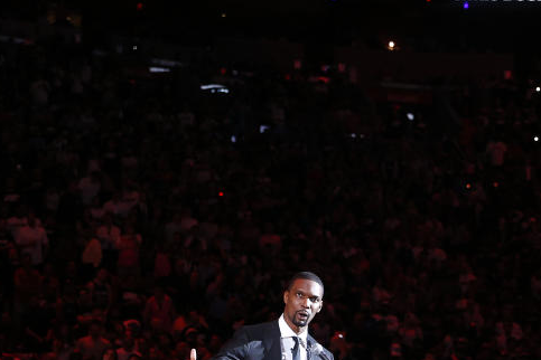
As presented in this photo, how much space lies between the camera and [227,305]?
16025mm

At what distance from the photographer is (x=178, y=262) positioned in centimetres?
1666

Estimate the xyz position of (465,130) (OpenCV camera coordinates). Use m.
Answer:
(4.43, -1.13, 25.46)

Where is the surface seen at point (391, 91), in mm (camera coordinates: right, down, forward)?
(3348, -2466, 30950)

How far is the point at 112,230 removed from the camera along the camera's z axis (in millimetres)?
16865

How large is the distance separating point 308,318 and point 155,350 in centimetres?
827

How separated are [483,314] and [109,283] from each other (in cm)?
627

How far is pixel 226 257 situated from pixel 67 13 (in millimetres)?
12643

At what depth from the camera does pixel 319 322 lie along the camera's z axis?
52.1 ft

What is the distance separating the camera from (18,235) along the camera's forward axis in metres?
15.8

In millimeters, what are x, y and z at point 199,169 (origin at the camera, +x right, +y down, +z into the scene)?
(-1280, -192, 20127)

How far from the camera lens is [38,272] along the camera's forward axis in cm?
1531

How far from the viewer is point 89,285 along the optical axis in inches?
584

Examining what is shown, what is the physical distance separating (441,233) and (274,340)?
15.3 meters

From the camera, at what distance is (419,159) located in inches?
917

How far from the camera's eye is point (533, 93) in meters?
26.8
